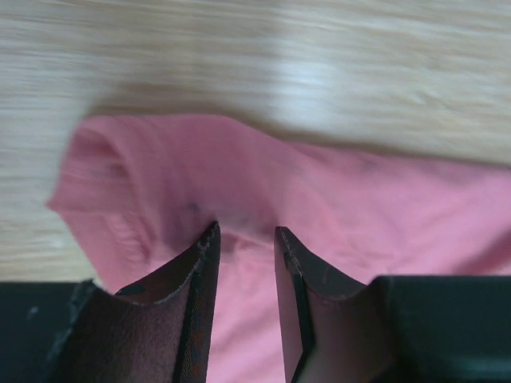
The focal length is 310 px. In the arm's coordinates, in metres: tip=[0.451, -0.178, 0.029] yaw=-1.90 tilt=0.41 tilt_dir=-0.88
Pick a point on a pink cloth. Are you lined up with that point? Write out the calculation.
Pink cloth: at (144, 181)
Going straight down, the gripper lands at: (246, 224)
Gap right in the image ≈ -0.044 m
Gap up in the image ≈ 0.028 m
Image right, in the arm's axes = (cos(yaw), sin(yaw)) = (cos(-1.90), sin(-1.90)) = (-0.323, -0.946)
Image up, in the arm's axes = (-sin(yaw), cos(yaw)) = (0.946, -0.323)
Move = gap right × image right + gap up × image up = -0.044 × (-0.323, -0.946) + 0.028 × (0.946, -0.323) = (0.041, 0.033) m
Goal = tip + move = (0.451, -0.178) + (0.041, 0.033) = (0.492, -0.145) m
Length of the move = √(0.041² + 0.033²) = 0.053 m
Lined up (within 0.02 m)? 0.053 ≥ 0.02, so no
